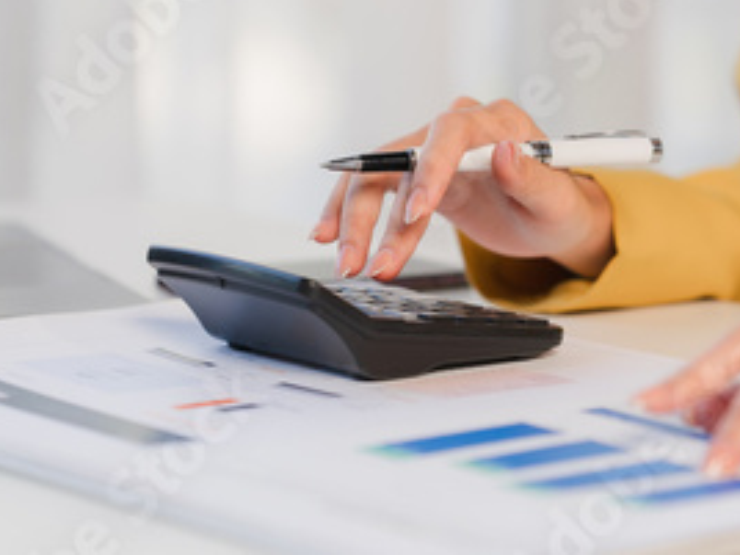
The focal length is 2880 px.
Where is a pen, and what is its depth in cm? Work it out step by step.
Position in the image: (539, 150)
Edge pixels: (324, 167), (661, 147)
Apparent size = sqrt((661 - 324)^2 + (167 - 147)^2) = 338 px
Real size: about 14.0 cm
Depth = focal length * real size / apparent size = 2880 * 14.0 / 338 = 119.3 cm
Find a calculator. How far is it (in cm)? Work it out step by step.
Position in the image: (343, 318)
Edge pixels: (161, 283), (559, 343)
Apparent size = sqrt((559 - 161)^2 + (343 - 283)^2) = 402 px
Real size: about 14.7 cm
Depth = focal length * real size / apparent size = 2880 * 14.7 / 402 = 105.3 cm
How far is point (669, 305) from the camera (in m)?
1.269
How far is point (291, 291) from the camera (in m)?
1.037
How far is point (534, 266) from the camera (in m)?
1.264
